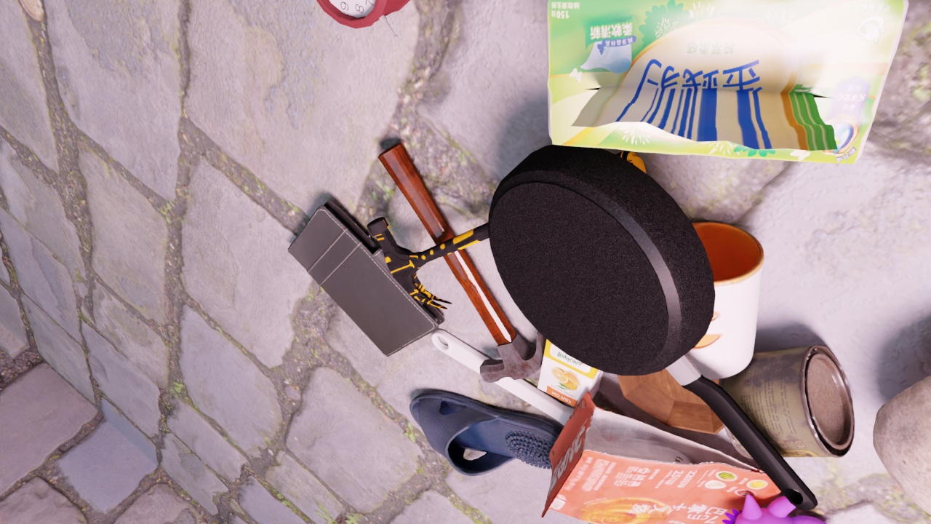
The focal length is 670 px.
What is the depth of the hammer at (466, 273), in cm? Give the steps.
Edge pixels: (401, 143), (513, 377)
True size parallel to the image plane ≈ 28.6 cm
Size in pixels = √((513 - 401)² + (377 - 143)²) = 259 px
Distance from the camera = focal length × true size / size in pixels = 670 × 28.6 / 259 = 74.0 cm
